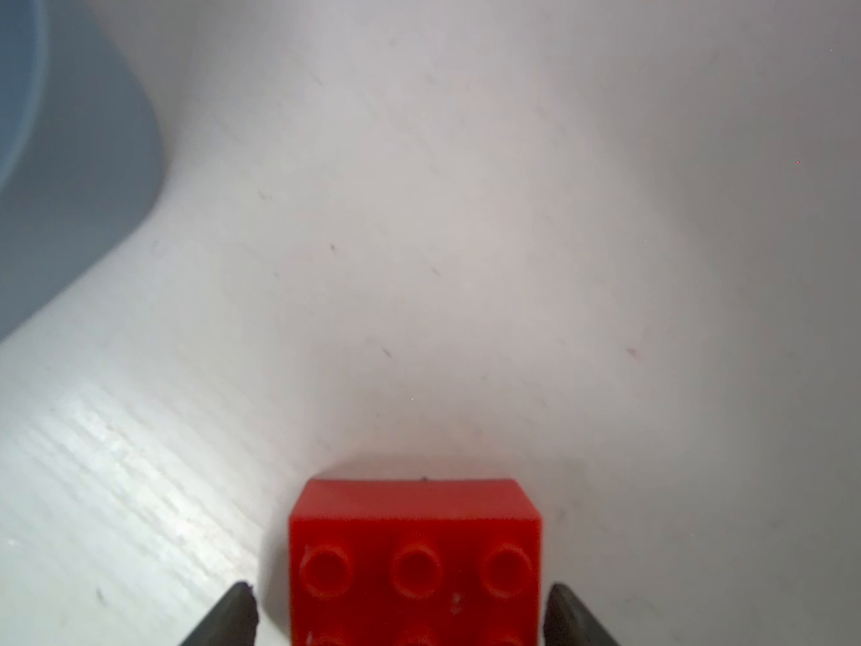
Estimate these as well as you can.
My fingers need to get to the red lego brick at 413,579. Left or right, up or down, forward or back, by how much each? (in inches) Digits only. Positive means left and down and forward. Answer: (-0.2, -0.8, -0.3)
